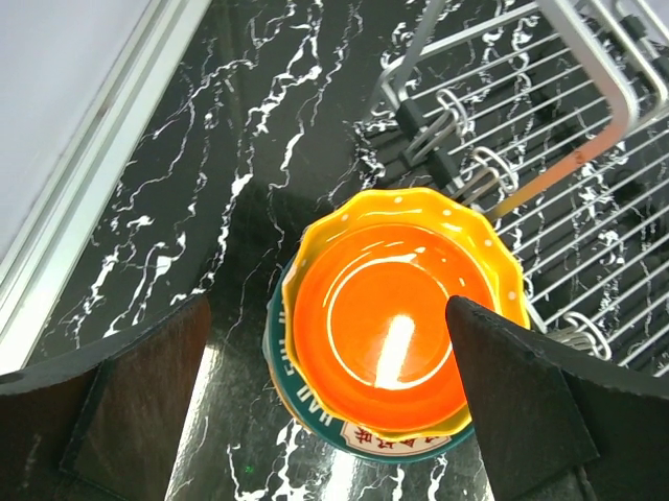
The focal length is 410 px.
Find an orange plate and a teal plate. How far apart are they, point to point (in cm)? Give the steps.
Orange plate: pixel (372, 341), depth: about 29.8 cm
Teal plate: pixel (340, 433), depth: about 30.4 cm
Offset in the image plane: about 7.4 cm
Depth offset = 30.4 - 29.8 = 0.6 cm
Total distance = sqrt(offset in the image plane^2 + depth offset^2) = sqrt(7.4^2 + 0.6^2) = 7.4 cm
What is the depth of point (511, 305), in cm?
32.8
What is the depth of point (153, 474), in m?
0.10
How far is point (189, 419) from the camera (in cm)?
35.4
